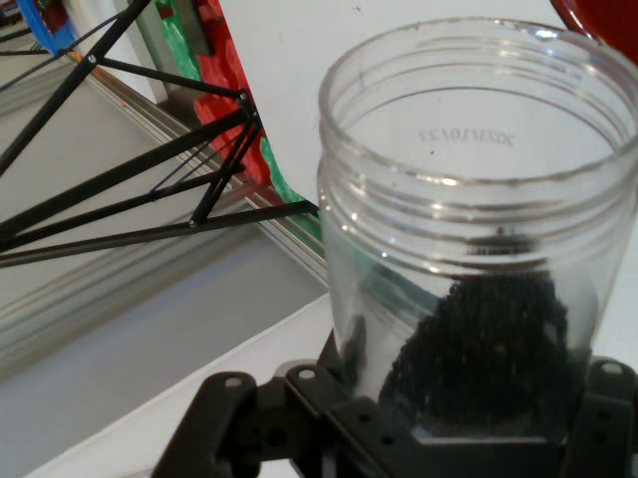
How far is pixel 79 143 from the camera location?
5.920 ft

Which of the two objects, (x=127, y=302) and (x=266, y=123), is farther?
(x=127, y=302)

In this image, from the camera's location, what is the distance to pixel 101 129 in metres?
1.850

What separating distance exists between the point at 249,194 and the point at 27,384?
0.446 metres

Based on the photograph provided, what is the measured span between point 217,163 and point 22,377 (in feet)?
1.662

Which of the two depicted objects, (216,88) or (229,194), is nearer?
(216,88)

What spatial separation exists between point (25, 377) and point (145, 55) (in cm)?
60.0

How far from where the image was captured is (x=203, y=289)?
96.2 centimetres

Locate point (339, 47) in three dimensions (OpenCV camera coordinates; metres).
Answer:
(0.016, -0.147, 0.461)

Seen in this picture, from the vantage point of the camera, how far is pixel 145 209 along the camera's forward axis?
1.157 meters

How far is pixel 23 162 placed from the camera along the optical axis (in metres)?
1.818

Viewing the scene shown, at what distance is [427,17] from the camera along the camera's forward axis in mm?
355

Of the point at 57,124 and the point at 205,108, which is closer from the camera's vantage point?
the point at 205,108

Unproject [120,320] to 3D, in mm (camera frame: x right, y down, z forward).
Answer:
(-313, 127, 960)

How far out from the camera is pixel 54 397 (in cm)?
85.5

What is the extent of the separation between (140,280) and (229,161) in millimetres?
320

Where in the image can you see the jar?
(469,228)

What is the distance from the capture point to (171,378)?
81.2cm
